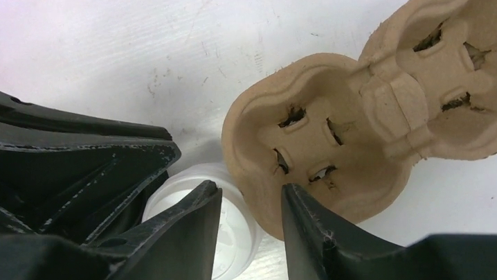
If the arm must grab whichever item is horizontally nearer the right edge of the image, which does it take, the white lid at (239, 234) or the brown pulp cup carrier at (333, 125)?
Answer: the brown pulp cup carrier
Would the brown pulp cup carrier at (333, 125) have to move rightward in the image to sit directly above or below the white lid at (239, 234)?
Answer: no
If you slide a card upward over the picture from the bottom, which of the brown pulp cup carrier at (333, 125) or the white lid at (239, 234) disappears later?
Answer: the brown pulp cup carrier
